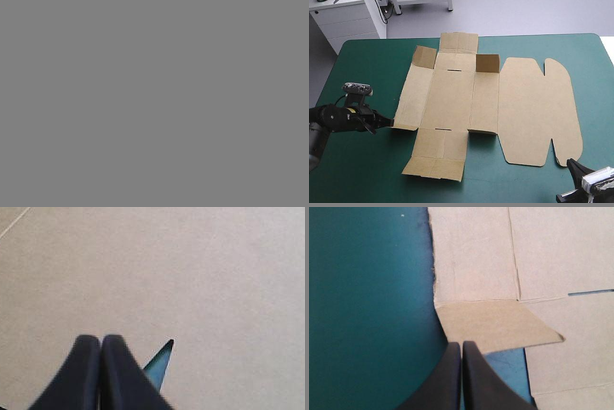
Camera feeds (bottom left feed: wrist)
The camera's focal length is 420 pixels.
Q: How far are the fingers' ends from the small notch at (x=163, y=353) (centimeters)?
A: 20.0 centimeters
